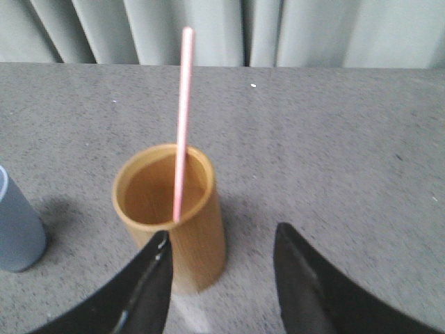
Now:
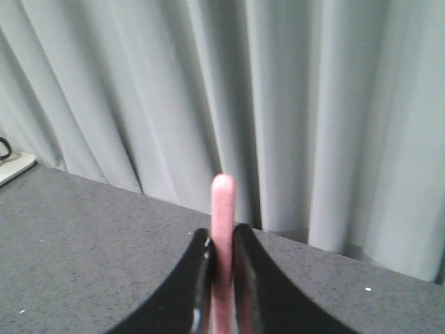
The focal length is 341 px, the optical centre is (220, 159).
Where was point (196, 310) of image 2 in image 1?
on the gripper
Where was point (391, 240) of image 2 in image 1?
[204, 36]
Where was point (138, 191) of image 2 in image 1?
out of view
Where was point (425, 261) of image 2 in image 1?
[232, 48]
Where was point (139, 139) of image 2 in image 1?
out of view
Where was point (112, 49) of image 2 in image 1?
out of view
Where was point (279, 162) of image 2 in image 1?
out of view
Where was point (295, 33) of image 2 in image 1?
out of view
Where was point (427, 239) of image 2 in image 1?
[226, 22]
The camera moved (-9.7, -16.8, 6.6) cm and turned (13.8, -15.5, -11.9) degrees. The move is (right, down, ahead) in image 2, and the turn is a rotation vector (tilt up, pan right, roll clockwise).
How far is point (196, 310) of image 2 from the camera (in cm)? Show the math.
In image 1: it moves with the camera, so can't triangulate
Depth ≈ 6.8 cm
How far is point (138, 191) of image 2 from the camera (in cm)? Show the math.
In image 1: out of view, so can't triangulate
Depth ≈ 74.1 cm
